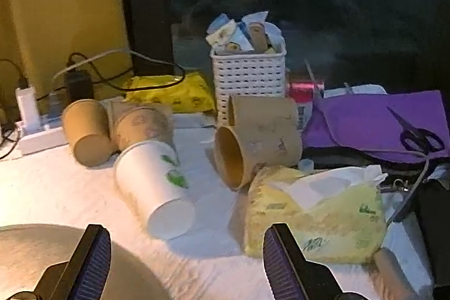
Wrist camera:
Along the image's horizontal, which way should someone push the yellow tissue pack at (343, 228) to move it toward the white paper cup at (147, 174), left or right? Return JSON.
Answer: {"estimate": "left"}
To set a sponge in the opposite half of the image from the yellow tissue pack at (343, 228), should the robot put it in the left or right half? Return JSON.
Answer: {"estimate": "left"}
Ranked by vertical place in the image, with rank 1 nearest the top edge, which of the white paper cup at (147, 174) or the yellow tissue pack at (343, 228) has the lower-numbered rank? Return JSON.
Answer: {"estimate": "the white paper cup"}
